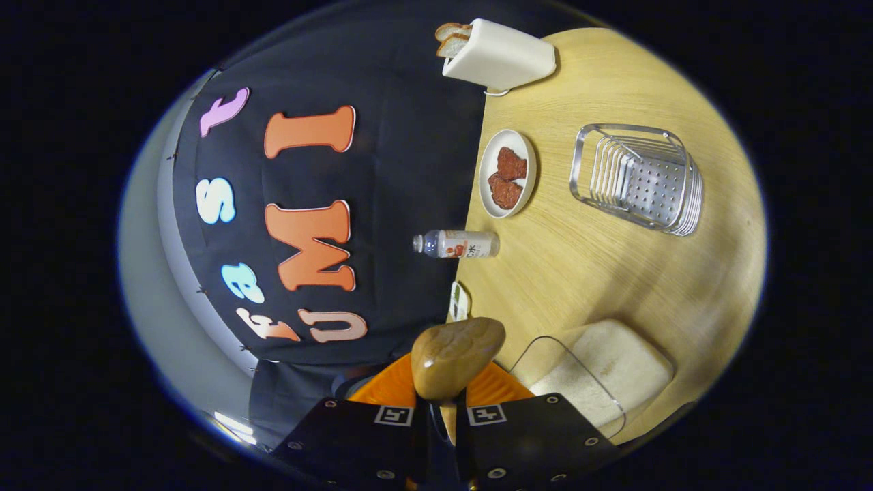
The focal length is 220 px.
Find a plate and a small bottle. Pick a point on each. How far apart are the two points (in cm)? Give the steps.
Plate: pixel (510, 138), depth: about 36.5 cm
Small bottle: pixel (453, 244), depth: about 44.1 cm
Gap across the image: about 26.2 cm
Depth gap = 44.1 - 36.5 = 7.6 cm
Straight-line distance = sqrt(gap across the image^2 + depth gap^2) = sqrt(26.2^2 + 7.6^2) = 27.3 cm
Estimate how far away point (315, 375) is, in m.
0.973
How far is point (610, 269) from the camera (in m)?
0.196
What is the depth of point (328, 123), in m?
0.471
